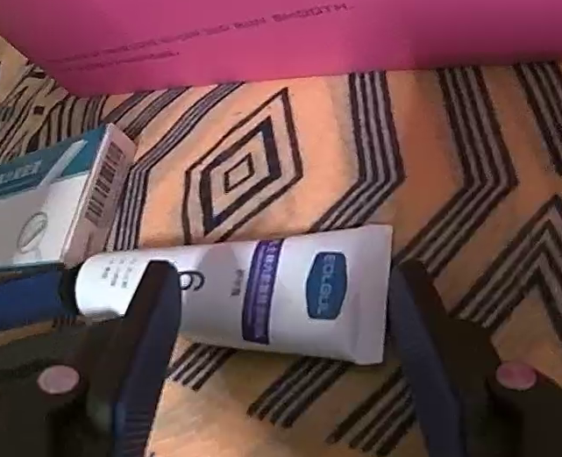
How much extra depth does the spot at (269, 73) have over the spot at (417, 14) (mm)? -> With the spot at (417, 14) set to zero depth, the spot at (269, 73) sits at 54mm.
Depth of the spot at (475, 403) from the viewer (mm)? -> Relative to the camera, the spot at (475, 403) sits at a depth of 76mm.
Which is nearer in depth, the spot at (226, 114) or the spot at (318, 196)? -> Comparing how far the spot at (226, 114) and the spot at (318, 196) are from the camera, the nearer is the spot at (318, 196).
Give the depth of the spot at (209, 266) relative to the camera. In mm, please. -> The estimated depth of the spot at (209, 266) from the camera is 140mm.
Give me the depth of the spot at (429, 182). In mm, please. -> The spot at (429, 182) lies at roughly 139mm from the camera.
